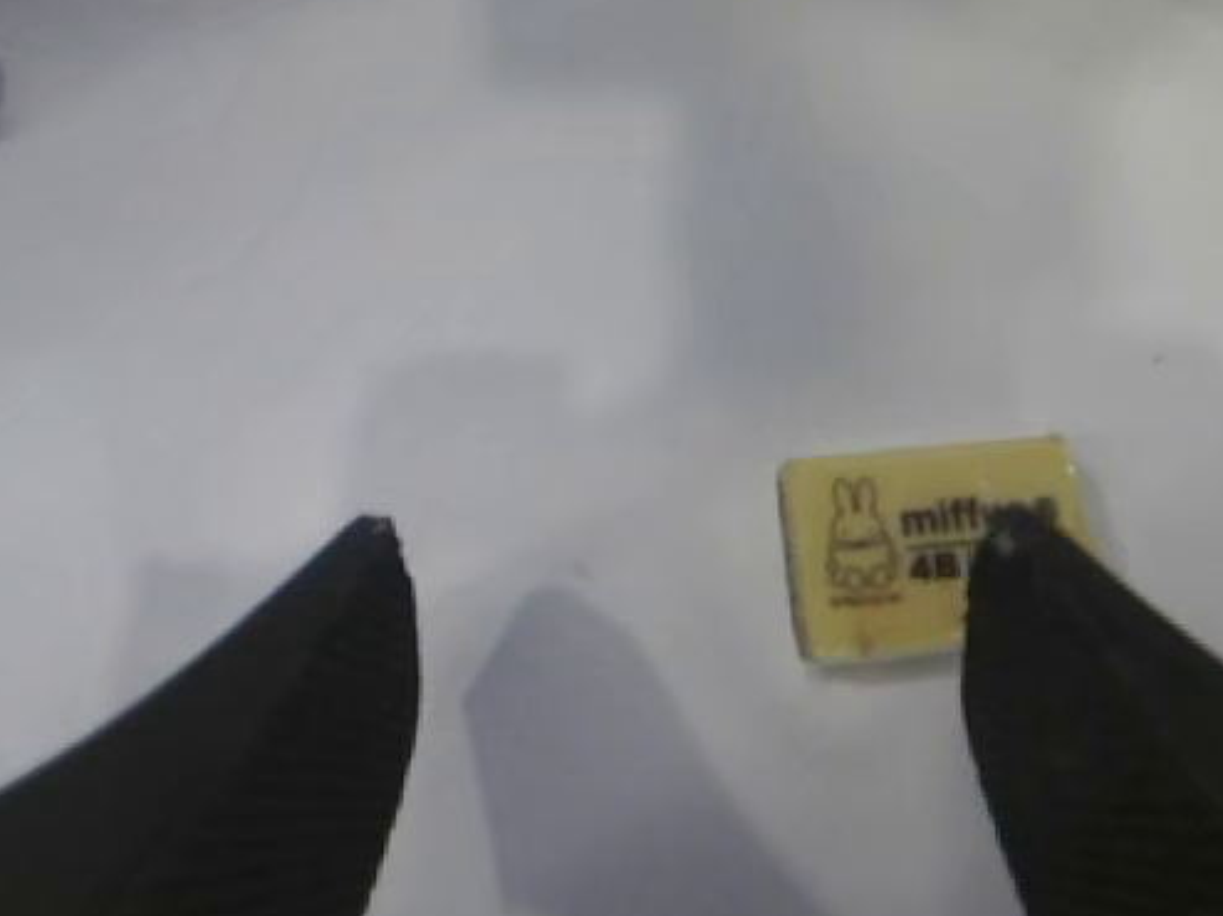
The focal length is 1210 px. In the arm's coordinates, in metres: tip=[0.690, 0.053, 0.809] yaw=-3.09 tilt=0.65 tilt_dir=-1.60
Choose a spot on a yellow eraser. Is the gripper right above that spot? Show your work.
Yellow eraser: pixel (929, 548)
Going straight down, the gripper lands at: (672, 549)
Gap right in the picture: about 0.027 m
Gap up in the picture: about 0.000 m
Picture right, in the arm's axes = (cos(yaw), sin(yaw)) = (cos(-3.09), sin(-3.09)) = (-0.999, -0.052)
Picture up, in the arm's axes = (-sin(yaw), cos(yaw)) = (0.052, -0.999)
Move = gap right * picture right + gap up * picture up = 0.027 * (-0.999, -0.052) + 0.000 * (0.052, -0.999) = (-0.027, -0.001) m
Target = tip + move = (0.690, 0.053) + (-0.027, -0.001) = (0.663, 0.052) m
Distance to move = sqrt((-0.027)^2 + (-0.001)^2) = 0.027 m
Lined up (within 0.02 m)? 0.027 >= 0.02, so no
